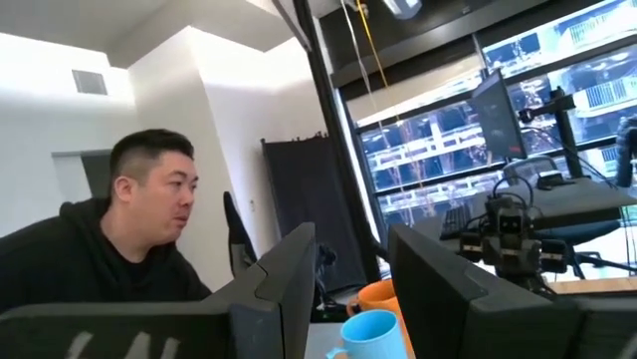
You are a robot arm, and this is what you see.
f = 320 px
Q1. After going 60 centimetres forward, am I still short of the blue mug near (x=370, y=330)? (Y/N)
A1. N

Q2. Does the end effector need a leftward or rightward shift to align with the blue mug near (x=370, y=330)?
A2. My answer: right.

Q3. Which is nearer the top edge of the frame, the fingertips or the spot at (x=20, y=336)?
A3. The fingertips are nearer the top of the frame than the spot at (x=20, y=336).

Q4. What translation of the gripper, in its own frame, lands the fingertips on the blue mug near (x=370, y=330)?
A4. Shift 6.1 centimetres right, 33.5 centimetres down and 29.0 centimetres forward.

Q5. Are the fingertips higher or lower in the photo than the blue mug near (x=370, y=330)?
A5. In the photo, the fingertips appear higher than the blue mug near (x=370, y=330).

